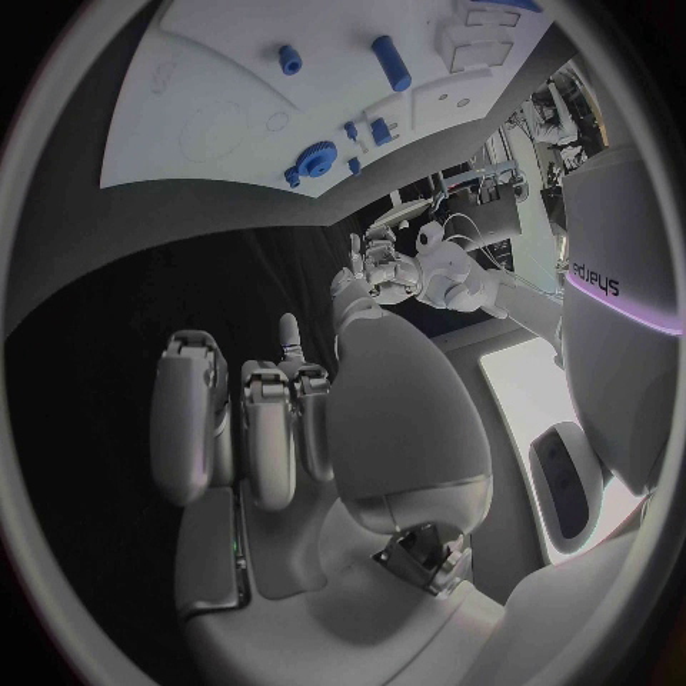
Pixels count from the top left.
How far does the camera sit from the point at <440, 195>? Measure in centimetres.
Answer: About 122.2 cm from the camera.
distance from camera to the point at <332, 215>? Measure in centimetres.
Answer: Depth: 61.1 cm.
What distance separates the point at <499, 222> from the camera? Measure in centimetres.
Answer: Close to 105.6 cm.
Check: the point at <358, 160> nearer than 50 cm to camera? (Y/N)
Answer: Y
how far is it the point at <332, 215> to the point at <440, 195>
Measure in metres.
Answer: About 1.178 m.
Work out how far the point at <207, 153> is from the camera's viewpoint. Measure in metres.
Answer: I'd say 0.120 m.
